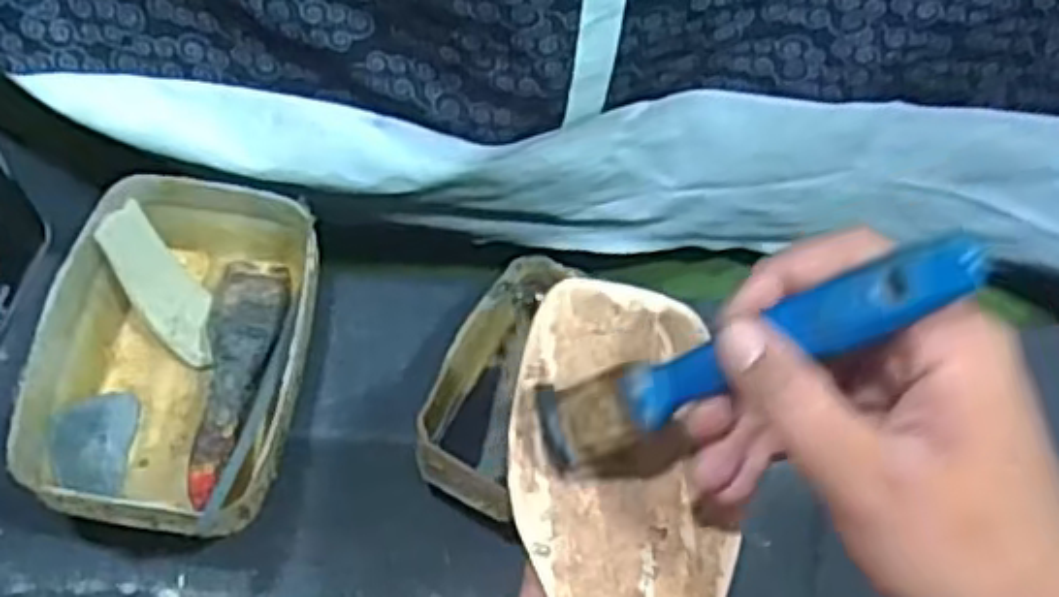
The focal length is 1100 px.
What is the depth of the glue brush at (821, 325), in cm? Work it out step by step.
Edge pixels: (543, 448), (984, 282)
True size across the view ≈ 14.6 cm
Apparent size = √((984 − 543)² + (448 − 282)²) = 471 px
Distance from the camera = focal length × true size ÷ apparent size = 1100 × 14.6 ÷ 471 = 34.1 cm
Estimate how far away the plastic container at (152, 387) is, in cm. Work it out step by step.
Edge pixels: (211, 180), (130, 527)
True size across the view ≈ 18.8 cm
Apparent size = √((211 − 130)² + (527 − 180)²) = 356 px
Distance from the camera = focal length × true size ÷ apparent size = 1100 × 18.8 ÷ 356 = 58.1 cm
